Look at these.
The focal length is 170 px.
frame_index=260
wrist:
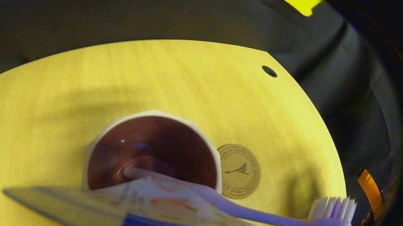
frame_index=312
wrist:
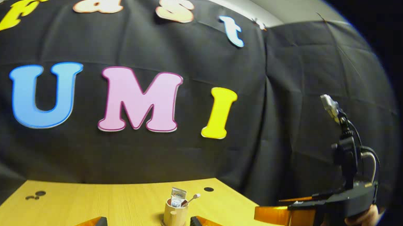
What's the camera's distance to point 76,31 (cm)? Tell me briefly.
In this image, the depth of point 76,31 is roughly 50.1 centimetres.
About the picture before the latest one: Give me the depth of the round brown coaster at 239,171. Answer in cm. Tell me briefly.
The round brown coaster at 239,171 sits 23.6 centimetres from the camera.
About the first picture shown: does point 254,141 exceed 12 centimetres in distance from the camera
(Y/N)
Y
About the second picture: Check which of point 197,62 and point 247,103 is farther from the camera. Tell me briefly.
Between point 197,62 and point 247,103, the more distant from the lens is point 247,103.
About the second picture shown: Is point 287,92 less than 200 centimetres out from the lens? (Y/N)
Y
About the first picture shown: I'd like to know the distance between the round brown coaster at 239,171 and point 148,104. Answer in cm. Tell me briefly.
Going straight from the round brown coaster at 239,171 to point 148,104 covers 18.1 centimetres.
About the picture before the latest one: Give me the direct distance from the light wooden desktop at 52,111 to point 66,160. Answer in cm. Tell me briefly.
The distance of the light wooden desktop at 52,111 from point 66,160 is about 10.1 centimetres.
